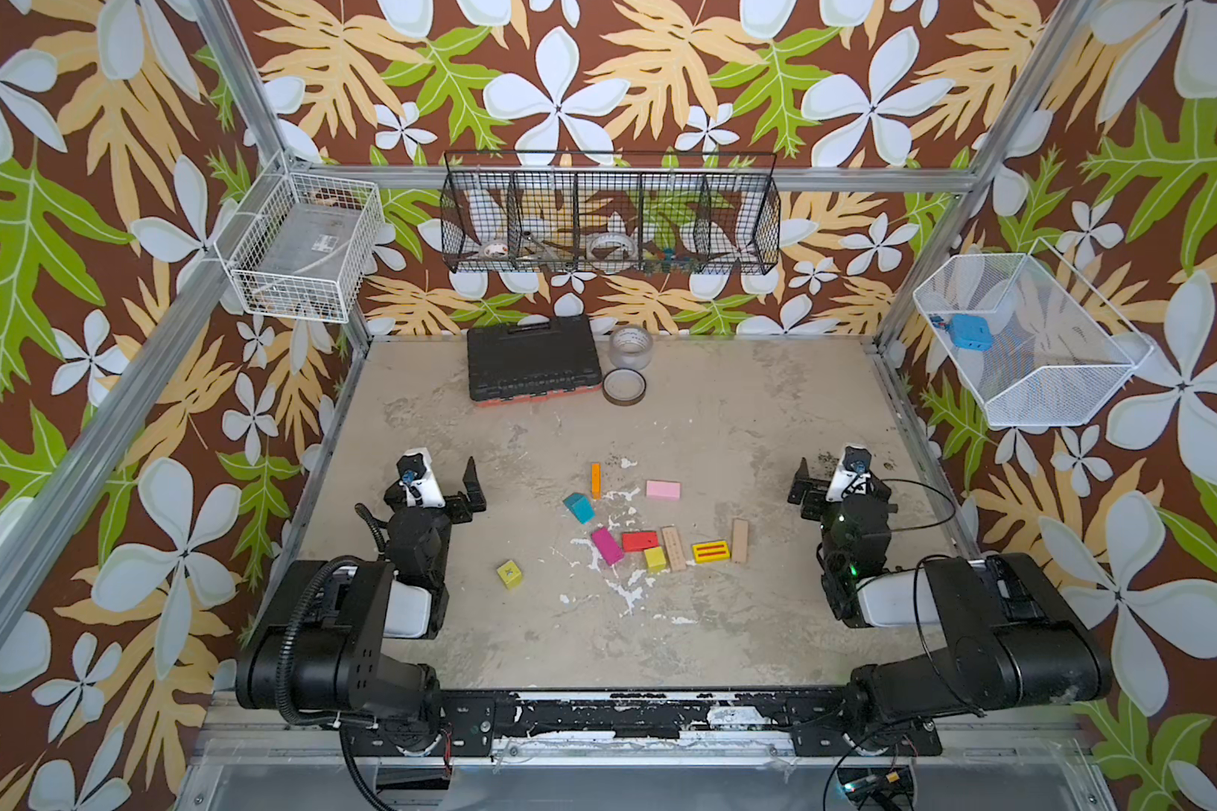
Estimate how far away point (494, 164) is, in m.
0.95
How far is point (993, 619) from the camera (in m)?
0.47
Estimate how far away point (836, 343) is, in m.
1.24
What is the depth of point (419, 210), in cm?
101.1
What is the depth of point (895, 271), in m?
1.13
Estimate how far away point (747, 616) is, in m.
0.86
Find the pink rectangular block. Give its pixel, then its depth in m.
(657, 490), 0.977 m
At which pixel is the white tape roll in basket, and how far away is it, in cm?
(608, 246), 100.1 cm
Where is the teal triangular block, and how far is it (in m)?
(583, 508), 0.947 m
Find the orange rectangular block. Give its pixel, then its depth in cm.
(596, 471), 99.1 cm
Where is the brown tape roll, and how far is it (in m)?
(626, 386), 1.145 m
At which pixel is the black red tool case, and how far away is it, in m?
(519, 363), 1.144 m
